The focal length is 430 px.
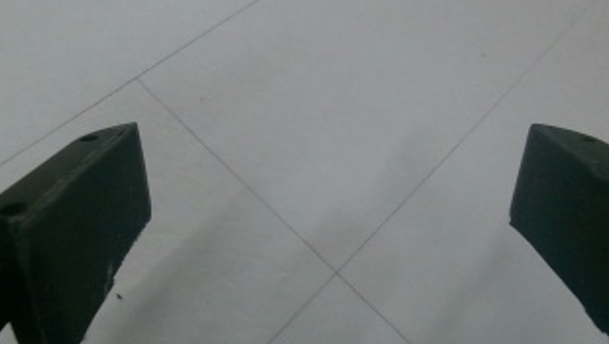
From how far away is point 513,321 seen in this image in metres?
0.118

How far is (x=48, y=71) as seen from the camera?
0.471ft

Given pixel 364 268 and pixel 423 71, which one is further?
pixel 423 71

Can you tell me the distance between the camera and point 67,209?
0.063 m

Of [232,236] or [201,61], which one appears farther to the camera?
[201,61]

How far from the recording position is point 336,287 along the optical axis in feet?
0.388

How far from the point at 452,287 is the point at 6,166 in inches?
5.37

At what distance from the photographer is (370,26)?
0.164 metres

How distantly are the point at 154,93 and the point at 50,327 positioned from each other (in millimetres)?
97

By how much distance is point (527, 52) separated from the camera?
165mm

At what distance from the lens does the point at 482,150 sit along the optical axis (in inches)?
5.63

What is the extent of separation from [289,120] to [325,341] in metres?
0.070

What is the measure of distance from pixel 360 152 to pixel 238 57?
0.055m

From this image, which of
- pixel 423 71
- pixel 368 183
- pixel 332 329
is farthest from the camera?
pixel 423 71

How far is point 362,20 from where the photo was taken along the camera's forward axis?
6.51 inches

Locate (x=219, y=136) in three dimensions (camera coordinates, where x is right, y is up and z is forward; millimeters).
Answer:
(-27, 11, 137)

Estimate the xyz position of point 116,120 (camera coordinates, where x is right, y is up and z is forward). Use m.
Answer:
(-0.060, 0.016, 0.137)

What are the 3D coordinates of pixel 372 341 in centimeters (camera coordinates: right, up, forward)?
(1.8, -4.5, 11.3)

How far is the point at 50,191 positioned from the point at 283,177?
3.05 inches

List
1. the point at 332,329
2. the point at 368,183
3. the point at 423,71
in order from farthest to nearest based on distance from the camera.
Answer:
the point at 423,71, the point at 368,183, the point at 332,329

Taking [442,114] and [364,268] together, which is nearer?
[364,268]

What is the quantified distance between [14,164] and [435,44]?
148 millimetres

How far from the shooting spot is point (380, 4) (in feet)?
0.556
